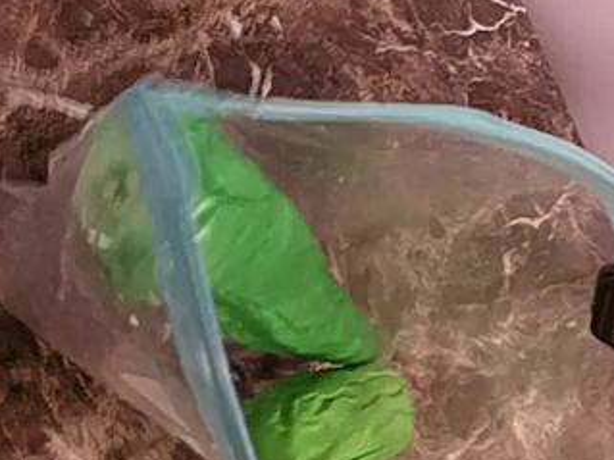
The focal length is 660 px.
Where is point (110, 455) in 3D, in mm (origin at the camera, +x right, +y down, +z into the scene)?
(-73, 83, 228)

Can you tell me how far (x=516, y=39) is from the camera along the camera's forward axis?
1.878 ft

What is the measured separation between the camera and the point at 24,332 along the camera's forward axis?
221 mm

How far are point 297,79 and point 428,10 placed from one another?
0.175 m

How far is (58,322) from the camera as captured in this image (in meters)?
0.231

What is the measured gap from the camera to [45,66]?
0.257 meters

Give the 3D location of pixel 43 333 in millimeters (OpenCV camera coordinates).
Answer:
(-96, 37, 226)

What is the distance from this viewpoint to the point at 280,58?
351mm

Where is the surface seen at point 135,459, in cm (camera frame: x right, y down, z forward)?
(-6.5, 8.6, 23.4)

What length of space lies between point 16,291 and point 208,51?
156 millimetres

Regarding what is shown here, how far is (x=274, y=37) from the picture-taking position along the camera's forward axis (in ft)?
1.160

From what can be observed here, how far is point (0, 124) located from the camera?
237 mm

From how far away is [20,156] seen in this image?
23.9 centimetres

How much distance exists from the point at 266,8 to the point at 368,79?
0.260ft

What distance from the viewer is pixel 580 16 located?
64.1 centimetres
